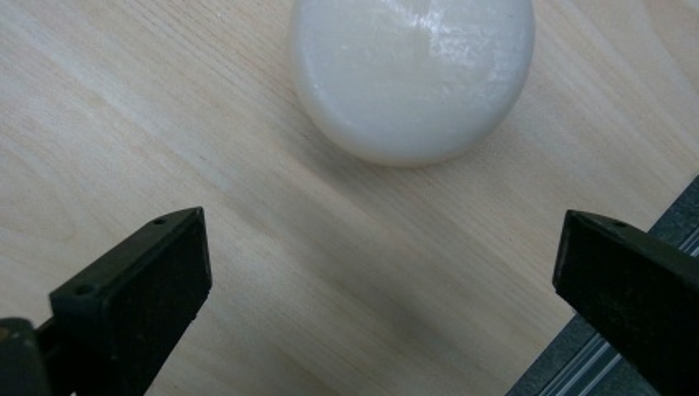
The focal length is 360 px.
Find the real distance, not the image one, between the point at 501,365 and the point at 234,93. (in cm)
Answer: 14.5 cm
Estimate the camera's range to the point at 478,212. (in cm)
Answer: 13.3 cm
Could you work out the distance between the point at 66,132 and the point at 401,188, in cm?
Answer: 12.1 cm
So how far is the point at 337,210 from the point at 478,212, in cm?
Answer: 5.2 cm
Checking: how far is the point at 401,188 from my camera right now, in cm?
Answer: 13.1 cm
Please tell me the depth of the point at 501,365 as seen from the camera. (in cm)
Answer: 14.1 cm
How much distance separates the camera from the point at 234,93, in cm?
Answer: 12.6 cm
